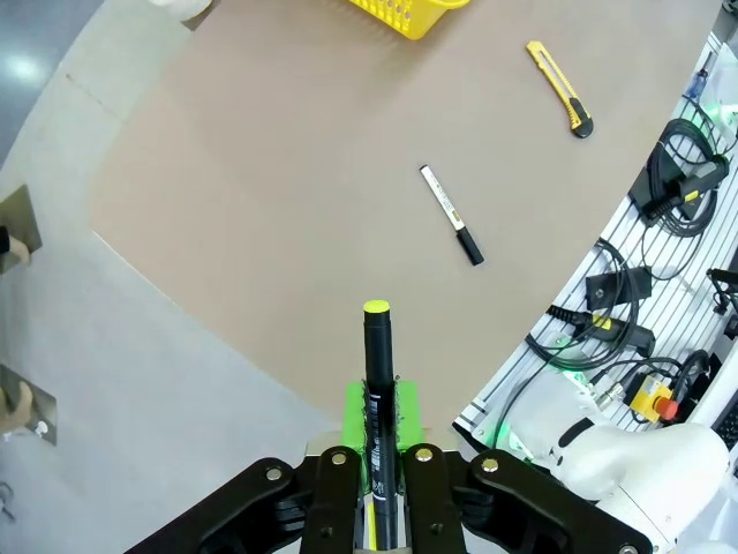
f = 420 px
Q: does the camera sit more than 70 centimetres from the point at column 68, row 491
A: yep
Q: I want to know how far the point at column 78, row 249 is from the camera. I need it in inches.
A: The point at column 78, row 249 sits about 53.5 inches away.
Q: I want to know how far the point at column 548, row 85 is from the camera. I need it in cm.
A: I'd estimate 47.5 centimetres.
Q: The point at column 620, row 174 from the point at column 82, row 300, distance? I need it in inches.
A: About 68.9 inches, straight-line.
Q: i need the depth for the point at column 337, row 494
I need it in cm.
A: It's 8.9 centimetres away.
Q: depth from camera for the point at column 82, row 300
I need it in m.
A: Depth: 1.390 metres.
